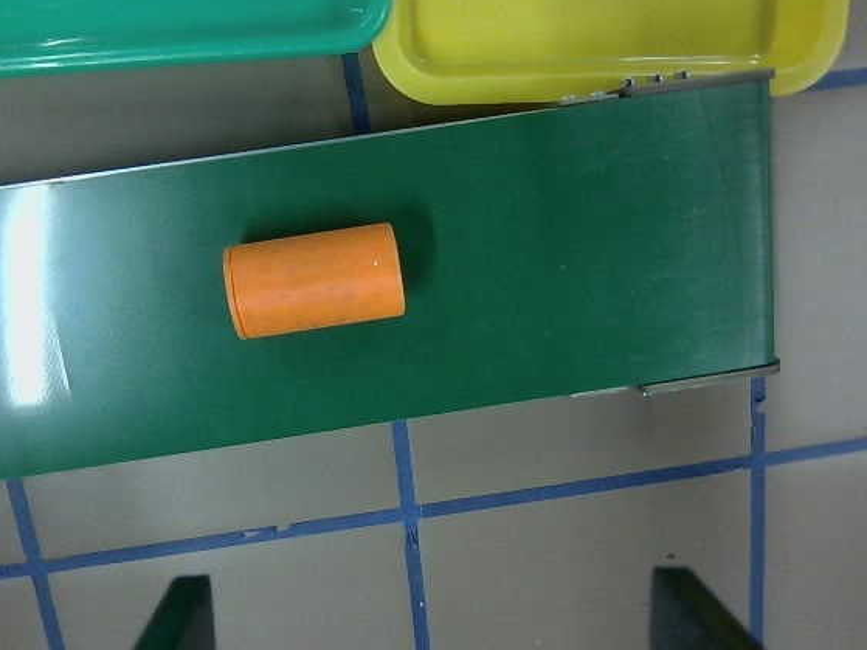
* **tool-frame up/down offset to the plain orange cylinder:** Up: 6.0 cm.
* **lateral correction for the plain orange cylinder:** Left: 3.3 cm.
